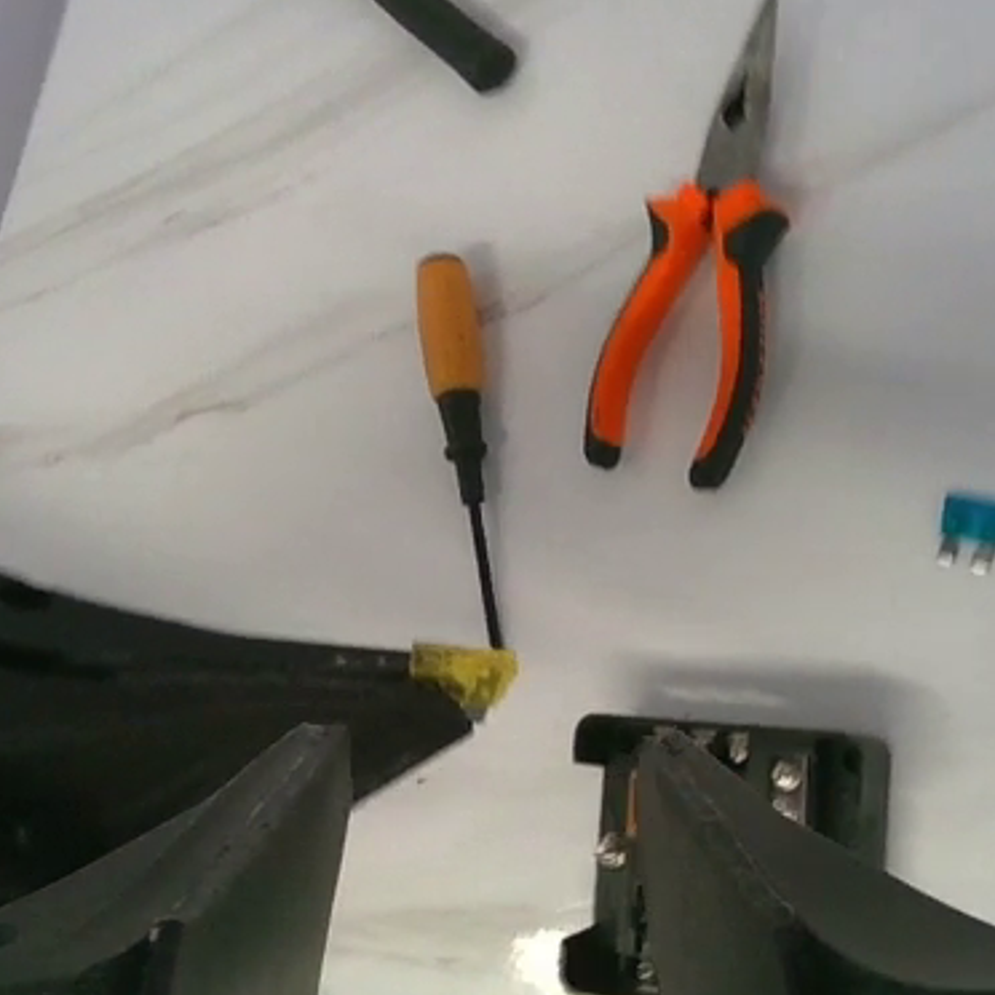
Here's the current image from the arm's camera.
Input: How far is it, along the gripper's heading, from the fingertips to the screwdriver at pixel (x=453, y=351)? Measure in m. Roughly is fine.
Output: 0.24 m in the pointing direction.
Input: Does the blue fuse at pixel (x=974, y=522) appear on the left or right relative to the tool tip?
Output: right
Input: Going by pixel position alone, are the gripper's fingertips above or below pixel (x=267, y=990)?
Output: The gripper's fingertips appear above pixel (x=267, y=990) in the camera image.
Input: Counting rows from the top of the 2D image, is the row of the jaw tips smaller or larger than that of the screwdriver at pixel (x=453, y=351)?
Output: The row number is larger for the jaw tips.
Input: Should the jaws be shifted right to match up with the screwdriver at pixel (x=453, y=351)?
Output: No
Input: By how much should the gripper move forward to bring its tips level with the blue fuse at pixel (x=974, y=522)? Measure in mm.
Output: 129 mm forward.
